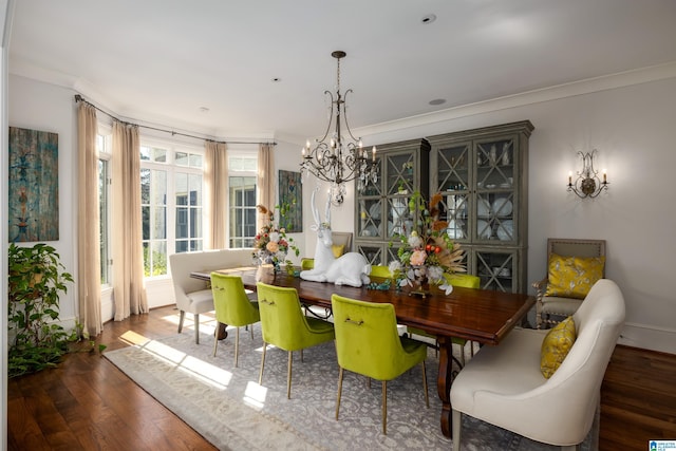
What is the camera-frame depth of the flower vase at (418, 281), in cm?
262.9
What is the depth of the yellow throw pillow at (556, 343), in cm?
192.9
